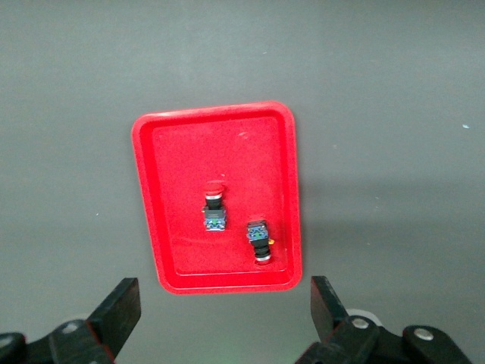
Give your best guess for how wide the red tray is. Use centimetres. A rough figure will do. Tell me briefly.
27 centimeters, roughly.
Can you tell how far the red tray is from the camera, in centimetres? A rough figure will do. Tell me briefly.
50 centimeters, roughly.
